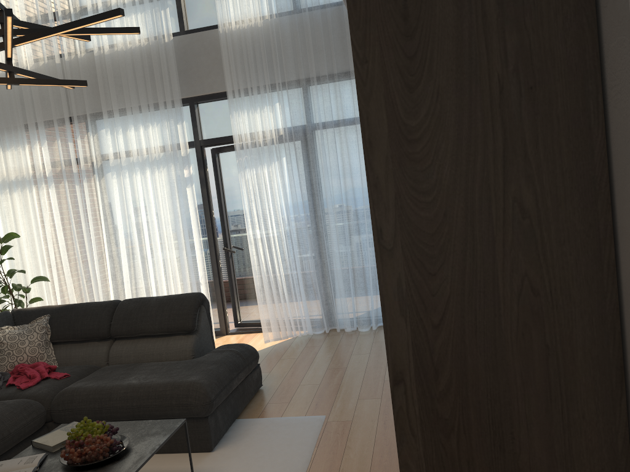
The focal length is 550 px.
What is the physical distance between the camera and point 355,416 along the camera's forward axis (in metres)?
3.33

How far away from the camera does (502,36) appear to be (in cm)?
73

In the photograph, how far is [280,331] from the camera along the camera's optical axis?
5069 mm

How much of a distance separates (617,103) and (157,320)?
3560 millimetres

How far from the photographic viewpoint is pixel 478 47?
74 cm

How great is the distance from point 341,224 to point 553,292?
4453mm

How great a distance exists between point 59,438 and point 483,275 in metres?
2.50

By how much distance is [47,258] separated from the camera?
231 inches

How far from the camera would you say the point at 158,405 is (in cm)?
305

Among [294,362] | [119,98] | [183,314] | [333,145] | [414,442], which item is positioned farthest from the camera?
[119,98]

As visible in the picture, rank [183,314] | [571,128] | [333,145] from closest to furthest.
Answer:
[571,128] < [183,314] < [333,145]

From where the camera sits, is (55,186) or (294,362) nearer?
(294,362)

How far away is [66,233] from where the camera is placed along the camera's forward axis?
576 cm

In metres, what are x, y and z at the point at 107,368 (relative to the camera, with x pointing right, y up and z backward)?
(-1.37, -0.87, -3.59)

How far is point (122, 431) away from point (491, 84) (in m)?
2.54

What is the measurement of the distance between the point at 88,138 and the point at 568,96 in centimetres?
572

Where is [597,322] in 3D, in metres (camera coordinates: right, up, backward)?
(0.39, -0.12, -0.75)

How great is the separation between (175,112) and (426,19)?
16.3 ft

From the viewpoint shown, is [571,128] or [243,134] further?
[243,134]

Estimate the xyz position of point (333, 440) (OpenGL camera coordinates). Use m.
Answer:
(0.10, -1.14, -3.04)

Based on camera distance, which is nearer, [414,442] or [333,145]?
[414,442]

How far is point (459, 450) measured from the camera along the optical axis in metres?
0.80

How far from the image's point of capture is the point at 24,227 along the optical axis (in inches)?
228
